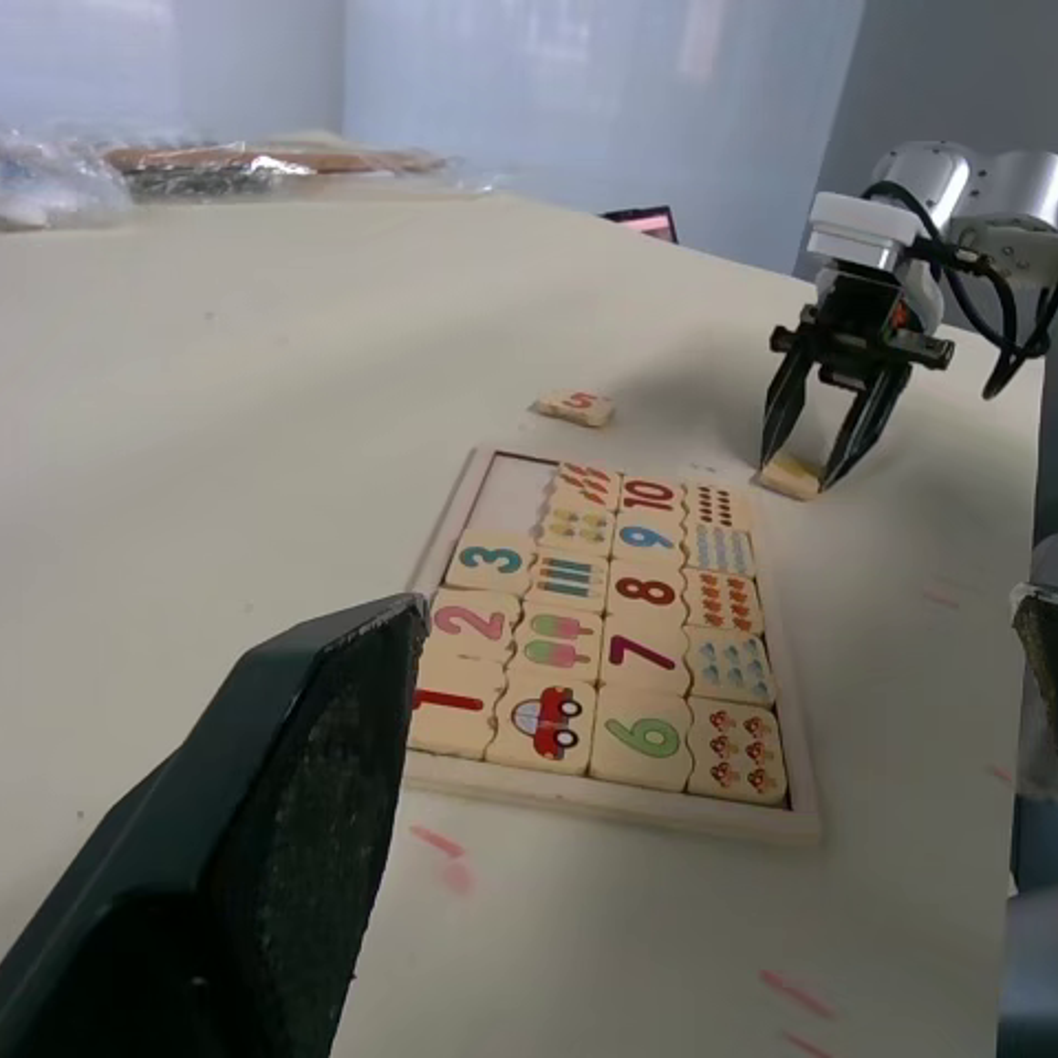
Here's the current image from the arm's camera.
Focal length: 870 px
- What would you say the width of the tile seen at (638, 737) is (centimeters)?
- 2.7 centimeters.
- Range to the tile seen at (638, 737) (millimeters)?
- 245 millimeters.
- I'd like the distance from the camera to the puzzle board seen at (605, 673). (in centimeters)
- 26.6 centimeters.
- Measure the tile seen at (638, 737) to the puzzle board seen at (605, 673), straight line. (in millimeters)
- 27 millimeters.
